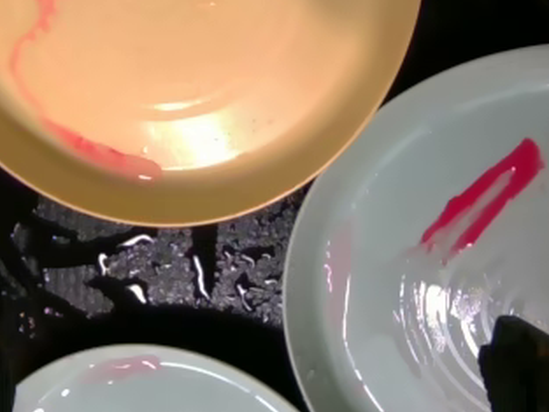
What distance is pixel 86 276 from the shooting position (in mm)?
246

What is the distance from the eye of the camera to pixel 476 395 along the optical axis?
22.5 cm

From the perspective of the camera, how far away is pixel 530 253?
0.669 ft

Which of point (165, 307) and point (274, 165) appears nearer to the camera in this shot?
point (274, 165)

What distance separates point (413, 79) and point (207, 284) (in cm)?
11.6

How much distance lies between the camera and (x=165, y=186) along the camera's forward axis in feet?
0.731

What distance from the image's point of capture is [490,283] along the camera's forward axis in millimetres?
211

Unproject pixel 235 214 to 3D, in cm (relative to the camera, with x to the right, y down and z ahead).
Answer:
(-1.4, 0.3, 20.8)

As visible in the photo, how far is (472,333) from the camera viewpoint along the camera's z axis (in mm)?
218

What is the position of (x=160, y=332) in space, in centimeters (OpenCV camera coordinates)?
(-5.0, 5.5, 25.0)

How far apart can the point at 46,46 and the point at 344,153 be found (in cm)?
11.9

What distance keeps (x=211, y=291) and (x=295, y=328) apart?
41mm

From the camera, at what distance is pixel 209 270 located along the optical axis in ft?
0.786

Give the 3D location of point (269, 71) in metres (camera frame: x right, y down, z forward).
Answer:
(-0.002, -0.049, 0.203)

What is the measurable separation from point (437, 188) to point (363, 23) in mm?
62

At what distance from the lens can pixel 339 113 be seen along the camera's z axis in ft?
0.650

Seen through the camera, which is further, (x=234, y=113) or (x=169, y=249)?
(x=169, y=249)

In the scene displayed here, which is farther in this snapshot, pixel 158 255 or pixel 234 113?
pixel 158 255

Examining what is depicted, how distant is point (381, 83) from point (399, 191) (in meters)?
0.041

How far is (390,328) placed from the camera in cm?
22.4

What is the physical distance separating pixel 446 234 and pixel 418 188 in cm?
2.0
